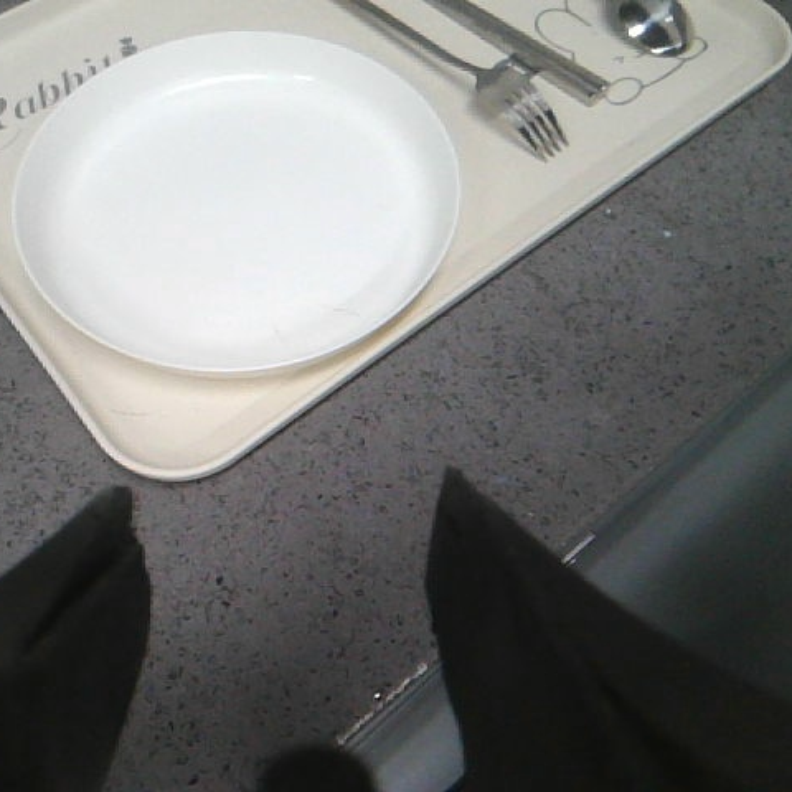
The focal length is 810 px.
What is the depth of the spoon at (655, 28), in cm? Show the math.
Actual size ~ 3.3 cm
Opposite edges: (619, 28), (688, 28)
Size in the image = 688 - 619 = 69 px
Distance = focal length * actual size / size in the image = 810 * 3.3 / 69 = 38.7 cm
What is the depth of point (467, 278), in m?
0.327
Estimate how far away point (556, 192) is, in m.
0.352
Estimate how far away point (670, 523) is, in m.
0.277
